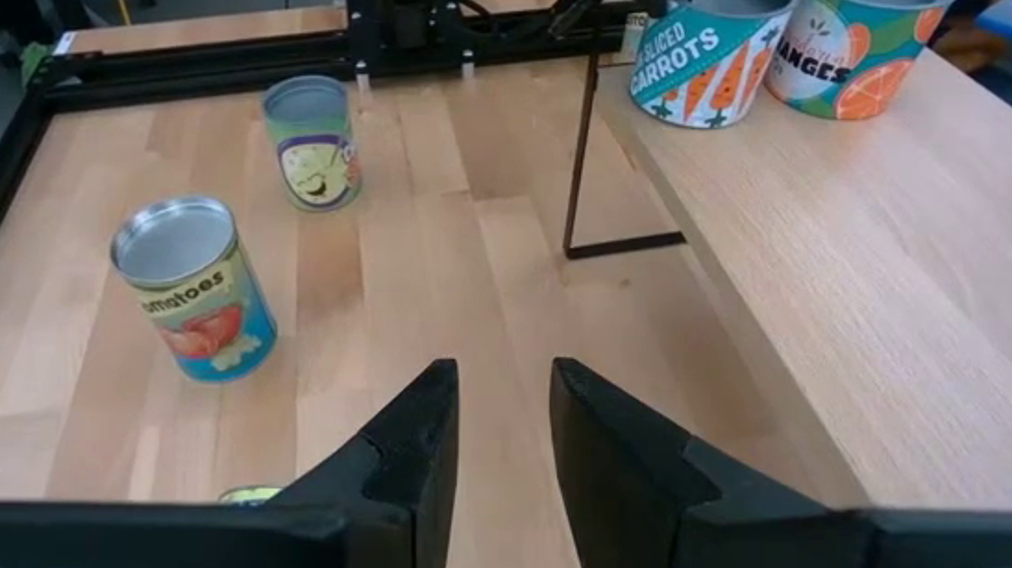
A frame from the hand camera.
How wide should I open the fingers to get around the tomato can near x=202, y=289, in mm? 63
